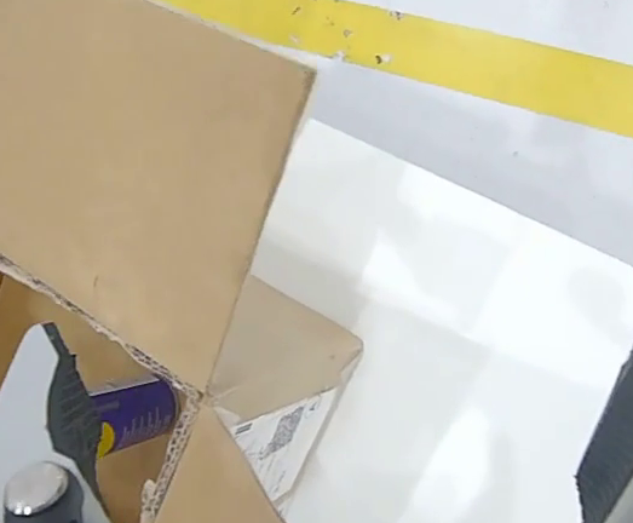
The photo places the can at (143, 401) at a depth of thirty-eight centimetres.
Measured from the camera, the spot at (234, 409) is twenty-three centimetres away.
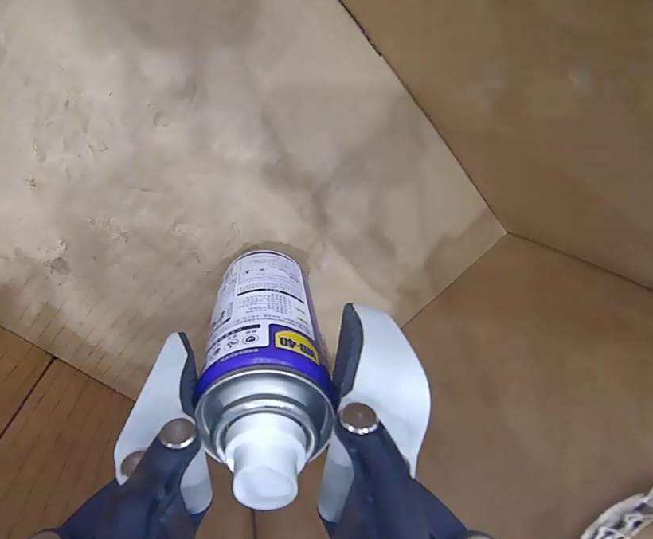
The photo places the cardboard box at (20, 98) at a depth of fifteen centimetres.
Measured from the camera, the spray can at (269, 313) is twelve centimetres away.
